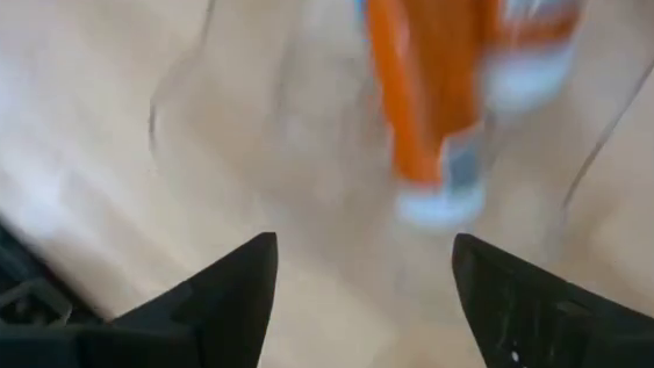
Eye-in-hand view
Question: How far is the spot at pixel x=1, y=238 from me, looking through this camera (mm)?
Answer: 320 millimetres.

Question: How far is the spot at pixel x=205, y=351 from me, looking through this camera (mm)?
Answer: 59 millimetres.

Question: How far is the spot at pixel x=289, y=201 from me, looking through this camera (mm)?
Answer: 268 millimetres.

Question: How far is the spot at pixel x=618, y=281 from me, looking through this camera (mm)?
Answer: 235 millimetres.

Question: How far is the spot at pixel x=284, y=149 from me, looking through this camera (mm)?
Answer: 260 millimetres.

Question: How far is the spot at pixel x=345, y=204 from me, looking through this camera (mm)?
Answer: 260 millimetres.

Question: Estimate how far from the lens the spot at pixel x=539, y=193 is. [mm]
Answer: 233 millimetres.

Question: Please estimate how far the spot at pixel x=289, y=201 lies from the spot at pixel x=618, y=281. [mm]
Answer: 223 millimetres.

